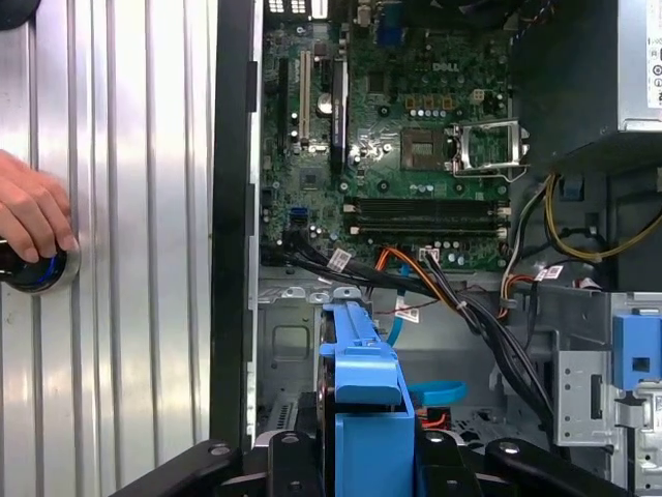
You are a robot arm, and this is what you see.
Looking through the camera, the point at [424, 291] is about 35.7cm away.
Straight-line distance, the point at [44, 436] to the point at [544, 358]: 51.7cm.
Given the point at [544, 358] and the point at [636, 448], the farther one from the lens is the point at [544, 358].
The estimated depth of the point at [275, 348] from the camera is 41.7cm.
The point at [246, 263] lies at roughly 25.0cm from the camera.
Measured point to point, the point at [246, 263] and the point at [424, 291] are 17.3cm apart.
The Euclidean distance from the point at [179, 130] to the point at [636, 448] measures 46.4cm.
